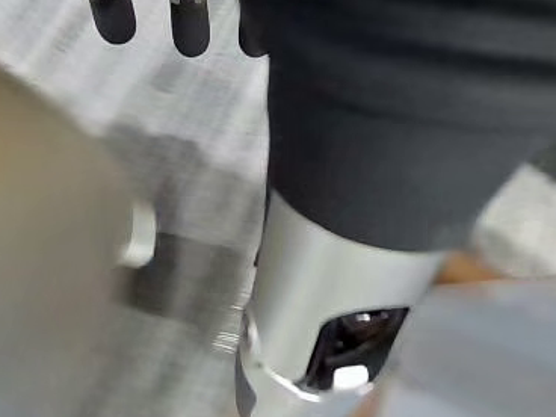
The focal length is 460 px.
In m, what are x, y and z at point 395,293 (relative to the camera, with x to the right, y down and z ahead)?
(0.017, 0.012, 0.071)

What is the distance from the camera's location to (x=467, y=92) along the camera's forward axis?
0.05 meters

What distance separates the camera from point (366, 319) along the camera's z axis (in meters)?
0.07

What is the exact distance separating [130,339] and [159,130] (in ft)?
0.58

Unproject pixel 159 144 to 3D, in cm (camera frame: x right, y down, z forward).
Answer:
(-10.7, -5.8, 40.1)

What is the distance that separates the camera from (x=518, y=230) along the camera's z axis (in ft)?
1.78

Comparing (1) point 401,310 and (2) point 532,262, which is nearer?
(1) point 401,310

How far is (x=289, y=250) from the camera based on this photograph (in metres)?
0.07

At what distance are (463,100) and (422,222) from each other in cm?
1.8

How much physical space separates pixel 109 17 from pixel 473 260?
45.8cm

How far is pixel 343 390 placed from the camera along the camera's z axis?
91 mm

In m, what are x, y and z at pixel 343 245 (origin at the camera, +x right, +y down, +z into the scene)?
(0.009, 0.005, 0.067)

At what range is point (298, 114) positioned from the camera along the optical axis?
0.200ft

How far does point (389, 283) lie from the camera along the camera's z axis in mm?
70

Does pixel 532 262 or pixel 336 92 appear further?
pixel 532 262

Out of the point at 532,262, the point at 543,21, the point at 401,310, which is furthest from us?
the point at 532,262

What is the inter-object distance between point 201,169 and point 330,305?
0.35 meters

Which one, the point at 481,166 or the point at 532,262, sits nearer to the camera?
the point at 481,166

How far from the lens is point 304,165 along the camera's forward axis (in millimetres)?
64

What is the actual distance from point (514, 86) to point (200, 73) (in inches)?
15.79

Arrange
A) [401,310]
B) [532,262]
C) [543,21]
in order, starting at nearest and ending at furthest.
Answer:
1. [543,21]
2. [401,310]
3. [532,262]

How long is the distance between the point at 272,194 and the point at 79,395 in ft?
1.17

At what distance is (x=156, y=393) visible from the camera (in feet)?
1.25
